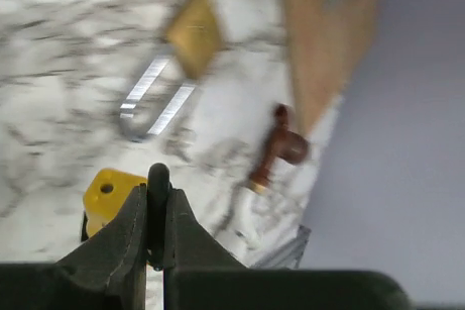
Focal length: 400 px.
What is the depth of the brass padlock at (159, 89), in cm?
29.5
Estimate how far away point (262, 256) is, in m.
0.630
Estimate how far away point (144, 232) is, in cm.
9.9
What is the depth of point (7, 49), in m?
0.197
